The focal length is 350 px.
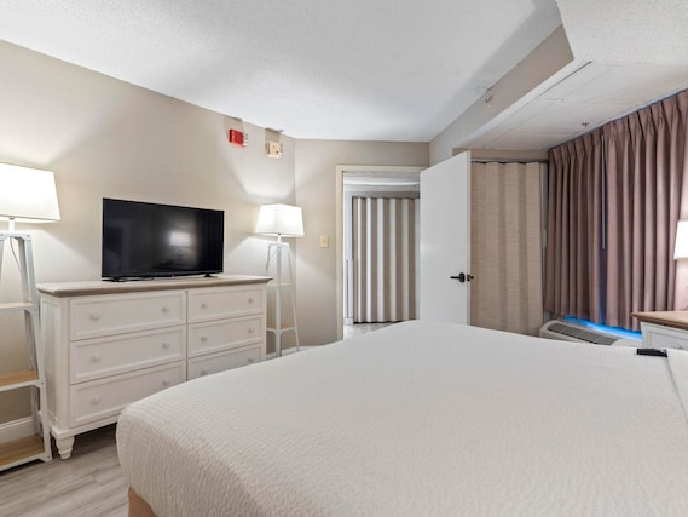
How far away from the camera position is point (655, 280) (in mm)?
2417

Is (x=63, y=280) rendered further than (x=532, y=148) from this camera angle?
No

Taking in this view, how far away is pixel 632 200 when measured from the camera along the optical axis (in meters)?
2.59

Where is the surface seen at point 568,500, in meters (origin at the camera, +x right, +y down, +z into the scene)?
(0.33, 0.36, 0.52)

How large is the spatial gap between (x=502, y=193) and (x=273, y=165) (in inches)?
90.2

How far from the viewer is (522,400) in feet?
2.93

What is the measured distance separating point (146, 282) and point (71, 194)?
2.50ft

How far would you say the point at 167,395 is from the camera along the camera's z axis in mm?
961

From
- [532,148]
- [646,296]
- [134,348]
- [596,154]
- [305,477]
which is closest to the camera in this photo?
[305,477]

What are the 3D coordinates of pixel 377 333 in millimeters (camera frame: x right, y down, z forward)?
(159, 353, 1662)

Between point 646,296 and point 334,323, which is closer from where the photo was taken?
point 646,296

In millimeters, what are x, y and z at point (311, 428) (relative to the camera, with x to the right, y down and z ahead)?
(-70, 361, 753)

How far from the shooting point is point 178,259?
263 centimetres

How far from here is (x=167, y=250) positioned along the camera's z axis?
100 inches

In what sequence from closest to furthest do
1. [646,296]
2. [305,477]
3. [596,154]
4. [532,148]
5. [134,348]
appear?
[305,477] → [134,348] → [646,296] → [596,154] → [532,148]

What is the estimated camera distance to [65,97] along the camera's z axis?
2245 mm

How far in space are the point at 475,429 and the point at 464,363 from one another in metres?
0.48

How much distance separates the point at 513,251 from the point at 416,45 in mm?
2202

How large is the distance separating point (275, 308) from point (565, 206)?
115 inches

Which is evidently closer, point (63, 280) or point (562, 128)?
point (63, 280)

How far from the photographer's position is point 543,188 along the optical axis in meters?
3.50

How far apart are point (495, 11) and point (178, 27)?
1.69m

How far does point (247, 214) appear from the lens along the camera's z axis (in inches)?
131
